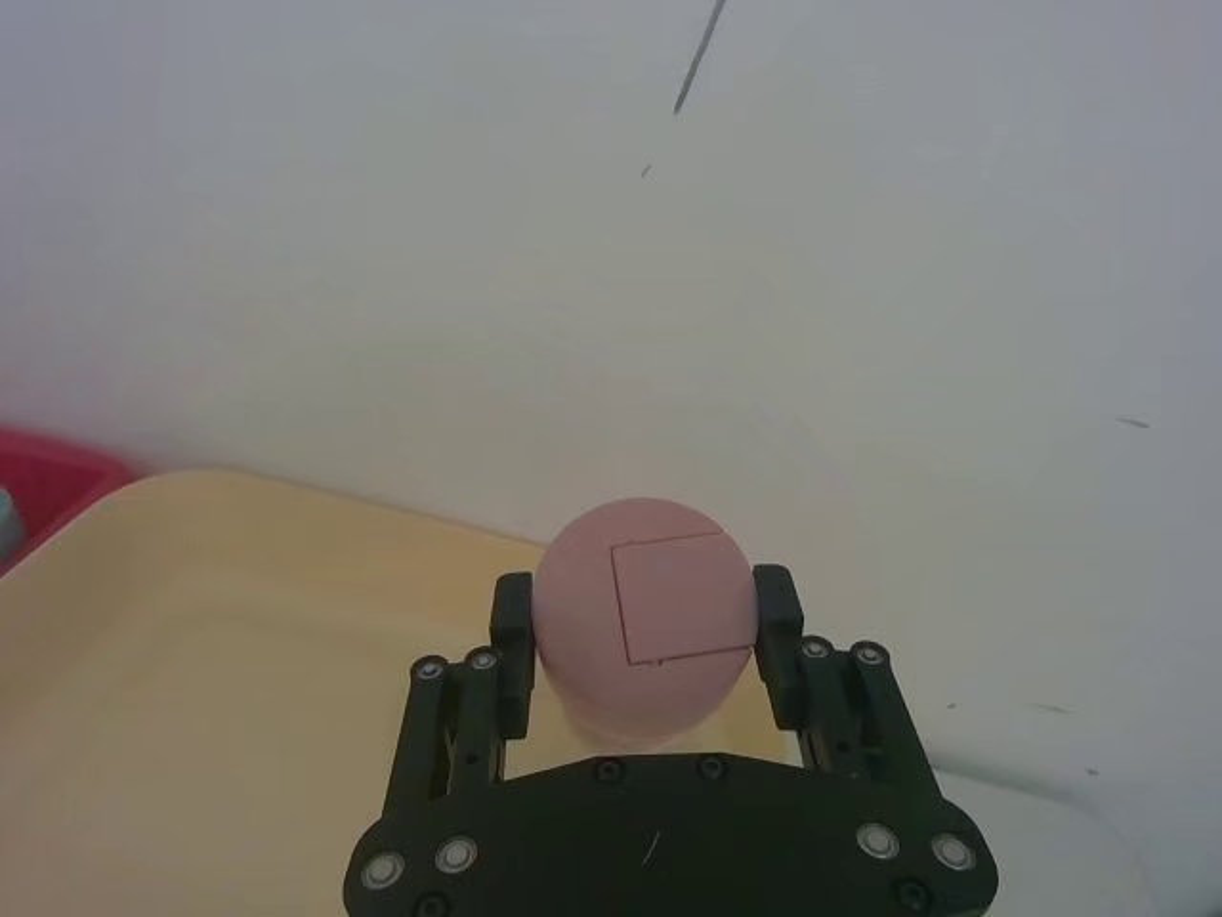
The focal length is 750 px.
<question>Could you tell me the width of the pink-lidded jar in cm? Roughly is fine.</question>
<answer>Approximately 5 cm</answer>
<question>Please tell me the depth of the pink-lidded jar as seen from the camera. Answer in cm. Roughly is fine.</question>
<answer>Approximately 16 cm</answer>
